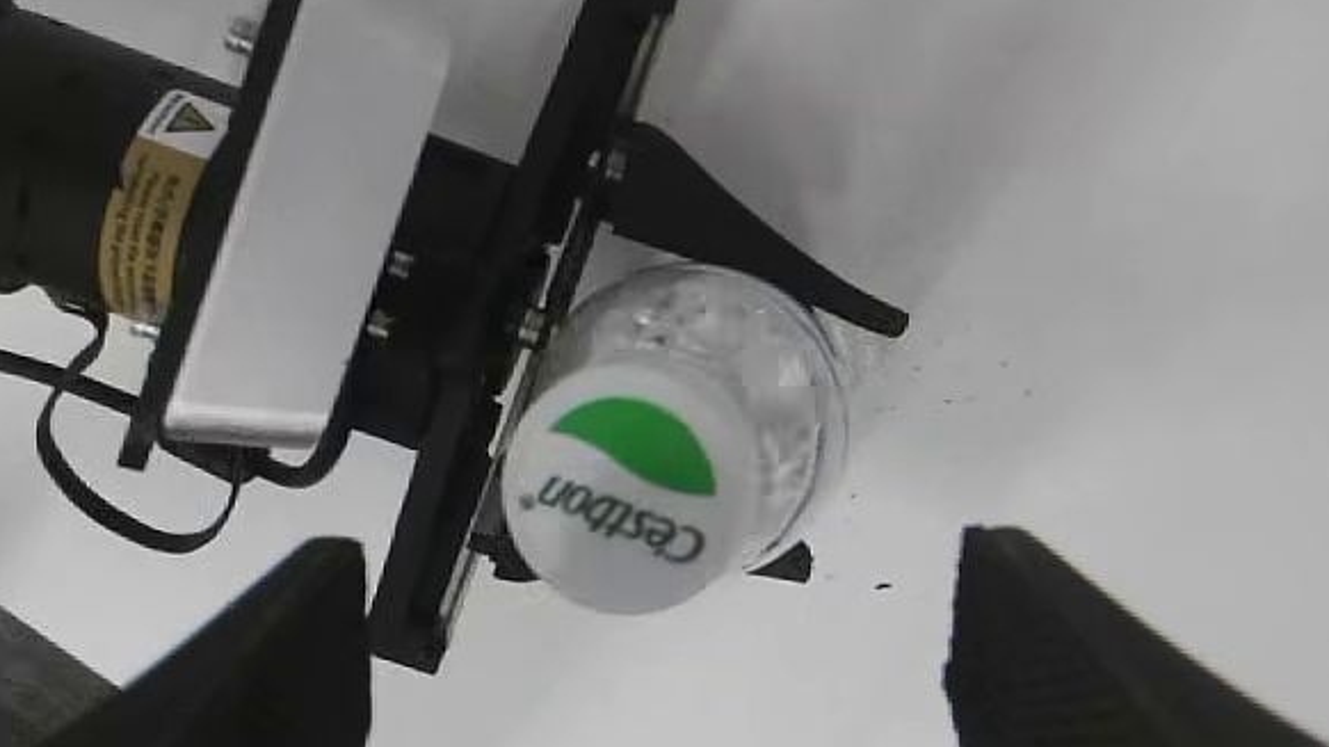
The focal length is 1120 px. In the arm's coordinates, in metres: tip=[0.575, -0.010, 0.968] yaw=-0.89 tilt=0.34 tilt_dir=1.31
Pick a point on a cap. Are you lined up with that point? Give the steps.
Cap: pixel (615, 494)
Where the gripper would land: (686, 572)
Error right in the image ≈ -0.008 m
Error up in the image ≈ 0.009 m
Image right, in the arm's axes = (cos(yaw), sin(yaw)) = (cos(-0.89), sin(-0.89)) = (0.629, -0.777)
Image up, in the arm's axes = (-sin(yaw), cos(yaw)) = (0.777, 0.629)
Move = error right * image right + error up * image up = -0.008 * (0.629, -0.777) + 0.009 * (0.777, 0.629) = (0.002, 0.012) m
Goal = tip + move = (0.575, -0.010) + (0.002, 0.012) = (0.577, 0.002) m
Length of the move = sqrt(0.002^2 + 0.012^2) = 0.012 m
Lined up (within 0.02 m)? 0.012 < 0.02, so yes
